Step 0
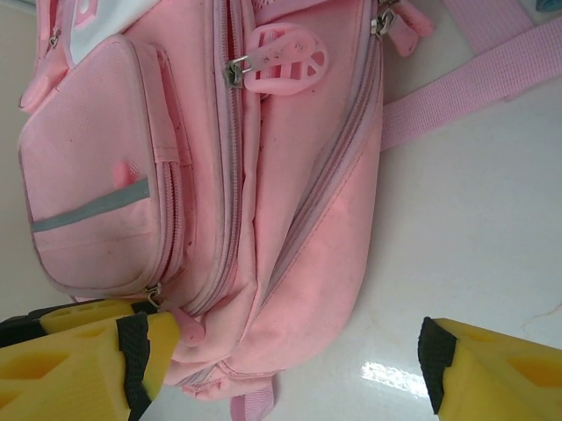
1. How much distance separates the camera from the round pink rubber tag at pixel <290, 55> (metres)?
About 0.163 metres.
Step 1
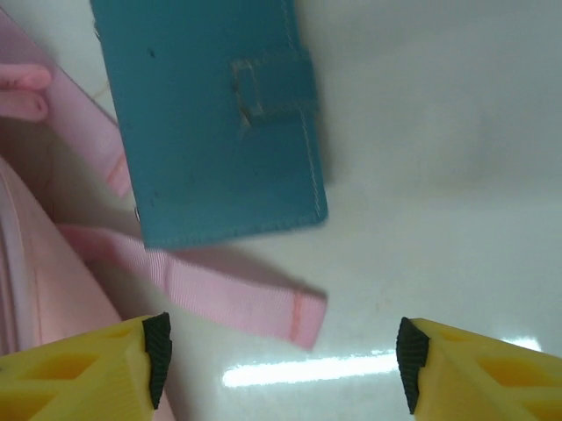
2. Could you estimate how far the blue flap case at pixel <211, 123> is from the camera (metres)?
About 0.132 metres.
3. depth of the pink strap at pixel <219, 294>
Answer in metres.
About 0.161 metres.
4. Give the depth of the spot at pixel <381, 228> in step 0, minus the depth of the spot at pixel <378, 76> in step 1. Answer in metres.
0.097 metres.
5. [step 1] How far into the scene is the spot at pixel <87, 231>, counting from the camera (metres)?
About 0.171 metres.
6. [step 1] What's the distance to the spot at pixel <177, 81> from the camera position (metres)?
About 0.132 metres.
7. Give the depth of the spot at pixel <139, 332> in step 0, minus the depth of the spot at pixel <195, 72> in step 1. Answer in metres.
-0.040 metres.
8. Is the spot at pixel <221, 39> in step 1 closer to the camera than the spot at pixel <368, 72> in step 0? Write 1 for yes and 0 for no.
1
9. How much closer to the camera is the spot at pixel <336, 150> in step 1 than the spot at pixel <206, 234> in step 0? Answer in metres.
0.048 metres.
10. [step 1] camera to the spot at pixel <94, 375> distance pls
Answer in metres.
About 0.062 metres.
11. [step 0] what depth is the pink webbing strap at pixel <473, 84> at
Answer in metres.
About 0.182 metres.
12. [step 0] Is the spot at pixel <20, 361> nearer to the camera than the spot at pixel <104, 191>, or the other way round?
The spot at pixel <20, 361>.
